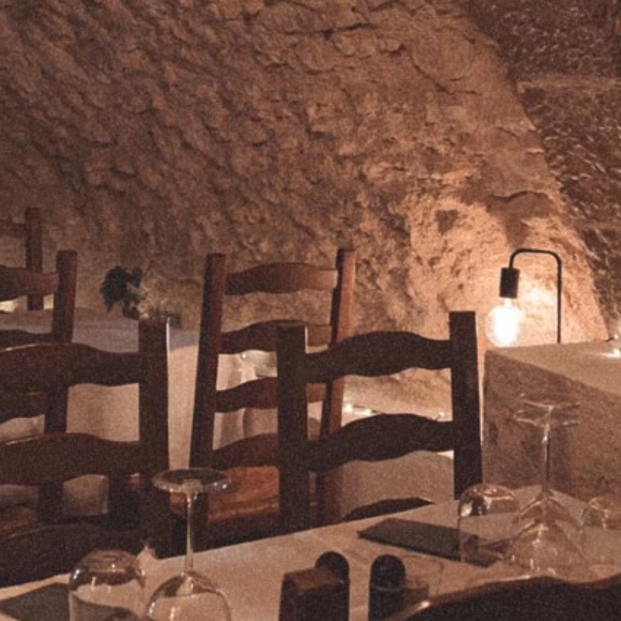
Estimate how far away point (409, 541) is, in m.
1.945
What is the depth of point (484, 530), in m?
1.831
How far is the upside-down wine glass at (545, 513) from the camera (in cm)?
175.8
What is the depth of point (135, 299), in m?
4.438
